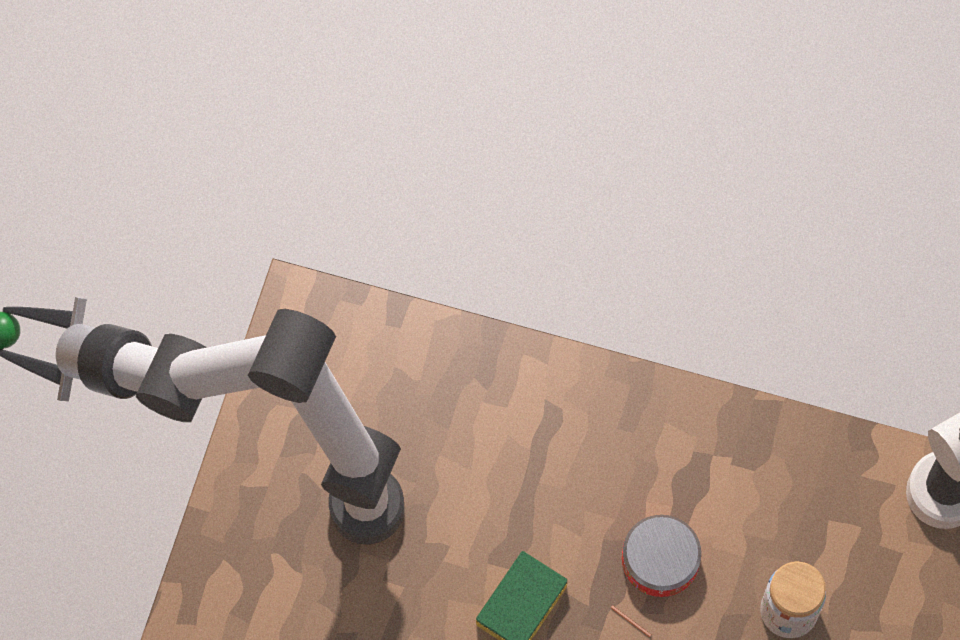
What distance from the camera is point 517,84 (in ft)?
13.310

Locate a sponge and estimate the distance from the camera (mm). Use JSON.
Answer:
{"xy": [521, 600], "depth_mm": 2871}

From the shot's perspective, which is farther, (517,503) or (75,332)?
(517,503)

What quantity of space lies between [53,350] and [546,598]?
4.174 feet

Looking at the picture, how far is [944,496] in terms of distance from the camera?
287.3 centimetres

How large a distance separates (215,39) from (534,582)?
147.7 centimetres

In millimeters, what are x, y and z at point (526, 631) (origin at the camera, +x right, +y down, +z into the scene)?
(50, 334, 2858)

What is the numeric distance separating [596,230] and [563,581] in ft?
3.844

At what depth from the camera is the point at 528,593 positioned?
2.873m

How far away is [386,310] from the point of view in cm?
301.9

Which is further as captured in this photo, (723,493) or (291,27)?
(291,27)

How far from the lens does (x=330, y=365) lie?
299.5cm

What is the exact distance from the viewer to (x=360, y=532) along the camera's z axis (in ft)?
9.479

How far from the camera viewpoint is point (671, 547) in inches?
113.47

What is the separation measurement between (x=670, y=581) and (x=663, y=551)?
0.034 metres

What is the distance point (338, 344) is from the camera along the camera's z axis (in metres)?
3.004

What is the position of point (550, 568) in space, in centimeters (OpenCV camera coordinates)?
(7.6, 26.8, 288.4)

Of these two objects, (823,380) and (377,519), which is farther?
(823,380)
